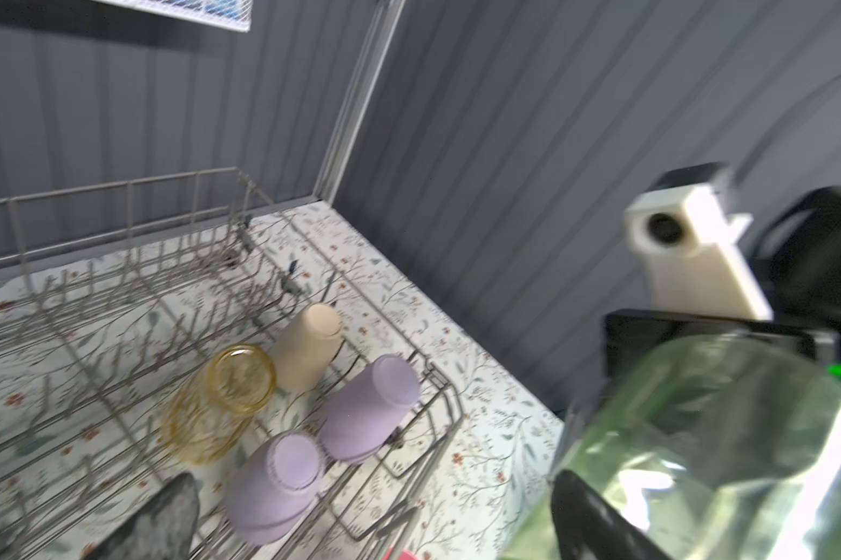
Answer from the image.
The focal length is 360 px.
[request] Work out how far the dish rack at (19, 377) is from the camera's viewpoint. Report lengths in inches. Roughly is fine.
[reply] 16in.
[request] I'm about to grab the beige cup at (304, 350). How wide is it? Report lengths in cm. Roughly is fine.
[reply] About 7cm, judging by the image.
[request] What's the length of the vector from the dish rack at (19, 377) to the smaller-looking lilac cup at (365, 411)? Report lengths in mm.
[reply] ~382mm
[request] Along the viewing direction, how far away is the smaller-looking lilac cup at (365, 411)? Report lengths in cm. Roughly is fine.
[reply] Approximately 39cm.
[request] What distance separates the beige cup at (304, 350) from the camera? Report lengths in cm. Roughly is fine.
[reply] Estimated at 43cm.
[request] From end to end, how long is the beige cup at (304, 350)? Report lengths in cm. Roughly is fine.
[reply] I'd guess 12cm.
